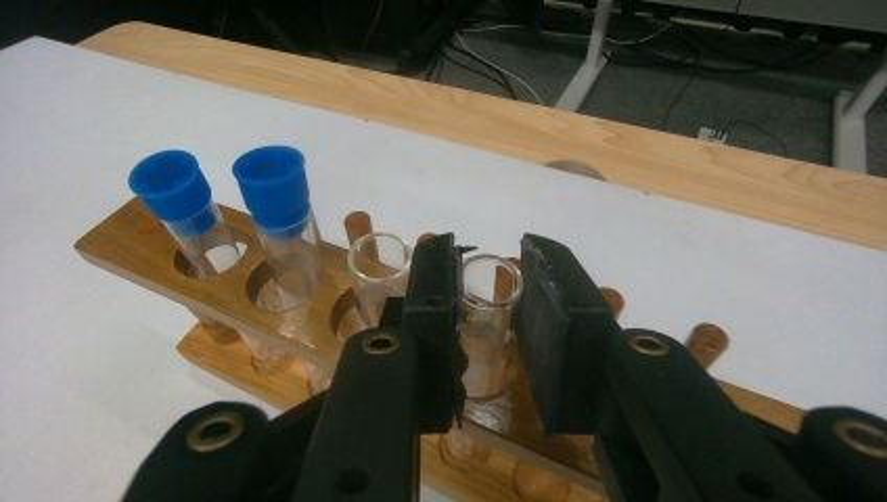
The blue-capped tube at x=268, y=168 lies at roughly 11.0 centimetres from the camera.
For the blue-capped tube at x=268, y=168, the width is 1.4 centimetres.
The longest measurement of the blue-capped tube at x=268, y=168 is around 4.2 centimetres.
